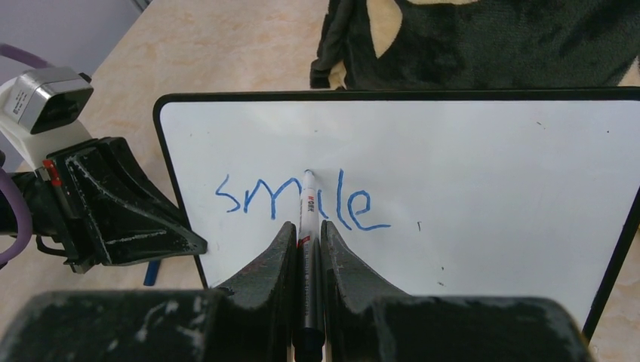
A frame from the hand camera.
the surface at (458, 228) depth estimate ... 0.198 meters
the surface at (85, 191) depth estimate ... 0.247 meters
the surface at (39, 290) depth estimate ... 0.408 meters
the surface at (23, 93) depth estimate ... 0.217 meters
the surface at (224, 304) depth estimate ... 0.039 meters
